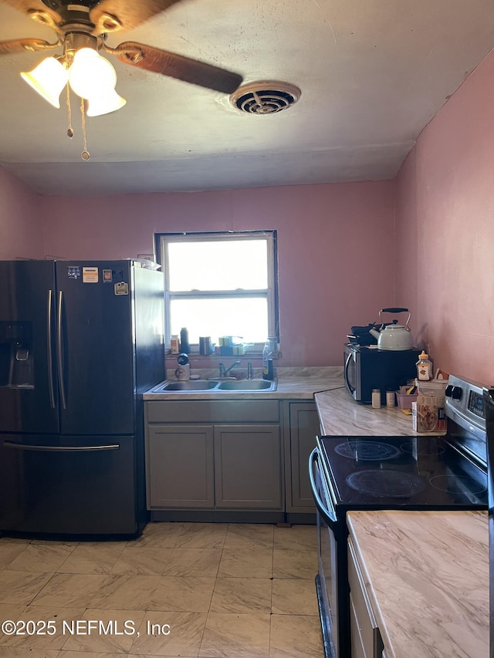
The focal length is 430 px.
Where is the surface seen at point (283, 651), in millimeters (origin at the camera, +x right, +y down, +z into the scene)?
(151, 1332, 1787)

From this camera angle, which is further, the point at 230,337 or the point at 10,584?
the point at 230,337

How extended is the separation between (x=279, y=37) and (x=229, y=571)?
8.26ft

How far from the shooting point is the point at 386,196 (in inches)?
127

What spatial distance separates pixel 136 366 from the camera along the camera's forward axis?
2725mm

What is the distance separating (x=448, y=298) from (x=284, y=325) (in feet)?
4.68

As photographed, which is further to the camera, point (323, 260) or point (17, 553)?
point (323, 260)

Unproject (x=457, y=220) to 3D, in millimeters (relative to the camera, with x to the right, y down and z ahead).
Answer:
(961, -497, 1979)

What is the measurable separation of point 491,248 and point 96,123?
2039 millimetres

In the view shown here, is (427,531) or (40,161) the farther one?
(40,161)

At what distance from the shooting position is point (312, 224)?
3.31m

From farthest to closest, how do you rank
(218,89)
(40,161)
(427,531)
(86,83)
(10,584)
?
(40,161)
(10,584)
(218,89)
(86,83)
(427,531)

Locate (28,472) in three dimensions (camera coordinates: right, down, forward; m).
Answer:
(-1.36, 0.90, 2.70)

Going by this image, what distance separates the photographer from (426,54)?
5.68 ft

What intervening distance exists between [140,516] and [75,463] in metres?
0.53

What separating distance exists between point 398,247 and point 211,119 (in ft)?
5.25

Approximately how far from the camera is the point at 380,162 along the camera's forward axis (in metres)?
2.95

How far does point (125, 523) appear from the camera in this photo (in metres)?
2.67

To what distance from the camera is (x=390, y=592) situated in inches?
34.0

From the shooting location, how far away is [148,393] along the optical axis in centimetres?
284

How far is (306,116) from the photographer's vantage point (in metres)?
2.29

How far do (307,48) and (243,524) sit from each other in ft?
8.76

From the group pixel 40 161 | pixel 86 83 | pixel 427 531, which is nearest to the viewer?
pixel 427 531
